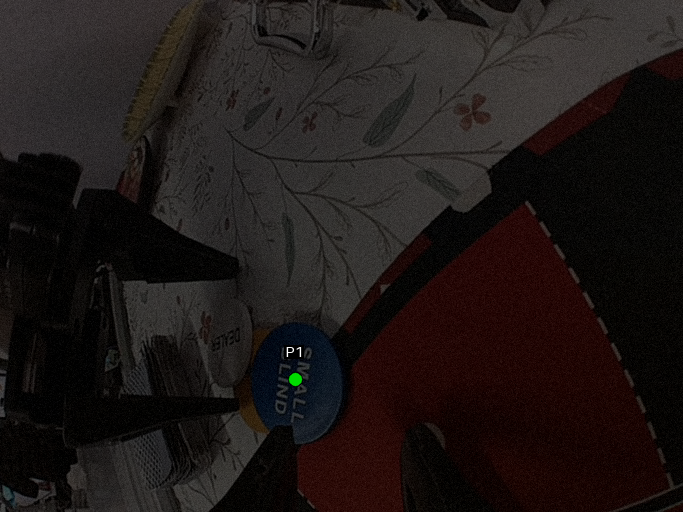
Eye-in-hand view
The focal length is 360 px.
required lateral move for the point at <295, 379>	left
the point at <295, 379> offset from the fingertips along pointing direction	0.04m
